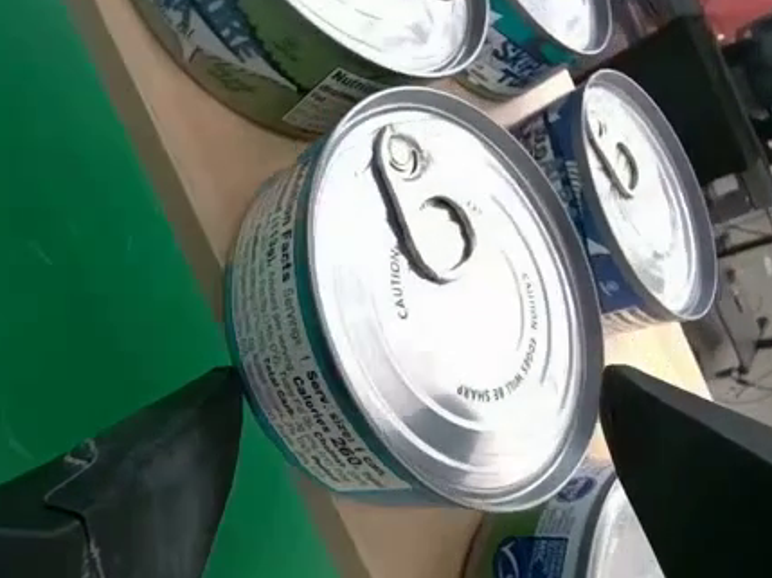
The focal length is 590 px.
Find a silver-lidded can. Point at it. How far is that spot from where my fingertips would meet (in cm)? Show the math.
Where the fingertips would meet: pixel (437, 395), depth ≈ 10.9 cm
Silver-lidded can: pixel (412, 310), depth ≈ 10.1 cm
Forward = object depth - fingertip depth = 10.1 - 10.9 = -0.8 cm
Right of the fingertips ≈ -0.5 cm
Down from the fingertips ≈ -1.6 cm
Total distance = √(forward² + right² + down²) = √((-0.8)² + (-0.5)² + (-1.6)²) = 1.9 cm
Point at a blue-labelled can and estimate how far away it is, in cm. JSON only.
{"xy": [549, 27], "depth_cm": 16.9}
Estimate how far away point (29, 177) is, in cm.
23.7
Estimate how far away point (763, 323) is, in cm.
294.0
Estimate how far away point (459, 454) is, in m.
0.098
